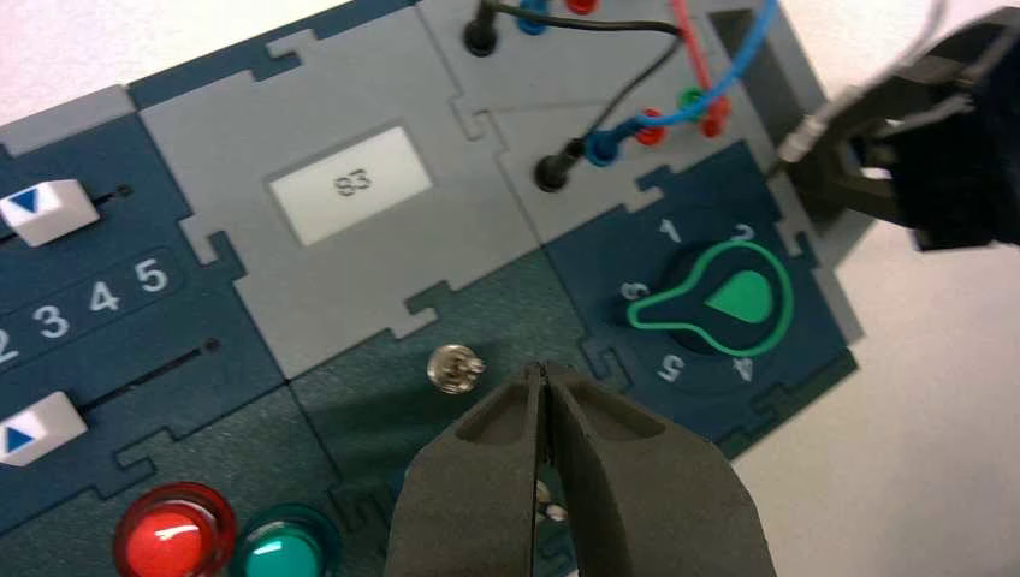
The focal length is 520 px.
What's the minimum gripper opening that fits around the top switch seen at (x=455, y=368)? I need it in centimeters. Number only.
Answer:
1.9
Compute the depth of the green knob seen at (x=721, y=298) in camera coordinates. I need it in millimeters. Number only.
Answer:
183
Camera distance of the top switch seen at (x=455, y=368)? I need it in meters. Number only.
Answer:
0.182
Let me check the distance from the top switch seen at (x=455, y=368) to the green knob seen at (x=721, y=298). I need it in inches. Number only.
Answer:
3.8
